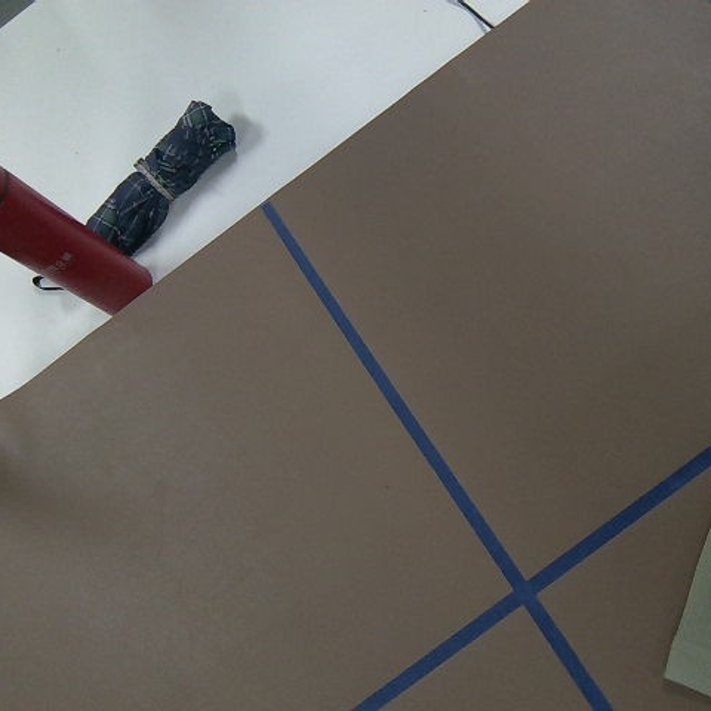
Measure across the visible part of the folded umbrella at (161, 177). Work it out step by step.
True size ≈ 6.0 cm
Endpoints: (141, 159), (181, 194)
Size in the image = √((181 - 141)² + (194 - 159)²) = 53 px
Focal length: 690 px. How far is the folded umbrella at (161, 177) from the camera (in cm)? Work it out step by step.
Distance = focal length × true size / size in the image = 690 × 6.0 / 53 = 78.1 cm
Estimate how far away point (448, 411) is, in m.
0.502
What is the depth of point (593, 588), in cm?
43.3
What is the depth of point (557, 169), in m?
0.546
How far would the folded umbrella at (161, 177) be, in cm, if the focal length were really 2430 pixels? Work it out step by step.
Distance = focal length × true size / size in the image = 2430 × 6.0 / 53 = 275.1 cm
